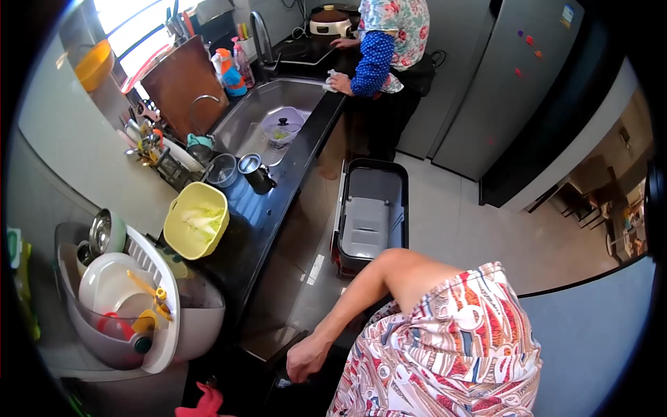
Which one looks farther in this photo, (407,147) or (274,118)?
(407,147)

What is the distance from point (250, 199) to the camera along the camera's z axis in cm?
155.5

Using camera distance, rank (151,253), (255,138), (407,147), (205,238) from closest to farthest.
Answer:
(151,253)
(205,238)
(255,138)
(407,147)

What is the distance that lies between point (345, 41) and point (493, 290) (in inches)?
43.89

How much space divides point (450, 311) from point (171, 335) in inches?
16.00

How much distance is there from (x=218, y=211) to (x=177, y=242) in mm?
166

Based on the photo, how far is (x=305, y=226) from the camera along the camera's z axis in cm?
128.9

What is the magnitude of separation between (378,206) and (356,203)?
9.3 centimetres

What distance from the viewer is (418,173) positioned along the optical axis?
159.4cm

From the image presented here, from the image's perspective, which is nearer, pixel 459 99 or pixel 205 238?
pixel 205 238

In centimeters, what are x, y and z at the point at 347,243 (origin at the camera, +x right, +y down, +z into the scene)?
(5.1, 14.1, 86.1)

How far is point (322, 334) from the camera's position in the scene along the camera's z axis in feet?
1.123

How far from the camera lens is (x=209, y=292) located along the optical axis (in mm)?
468

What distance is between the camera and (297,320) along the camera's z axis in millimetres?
1184

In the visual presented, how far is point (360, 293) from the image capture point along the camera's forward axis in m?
0.345

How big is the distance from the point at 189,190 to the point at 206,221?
0.112 meters

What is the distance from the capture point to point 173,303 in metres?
0.262

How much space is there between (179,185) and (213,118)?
371mm

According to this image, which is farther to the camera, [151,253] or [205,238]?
[205,238]

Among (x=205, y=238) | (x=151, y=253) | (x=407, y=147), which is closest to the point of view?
(x=151, y=253)

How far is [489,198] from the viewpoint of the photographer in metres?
1.416

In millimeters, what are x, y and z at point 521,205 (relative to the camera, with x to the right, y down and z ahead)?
(1656, -23, 1352)

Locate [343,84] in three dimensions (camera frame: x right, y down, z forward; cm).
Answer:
(3.8, -51.4, 78.5)
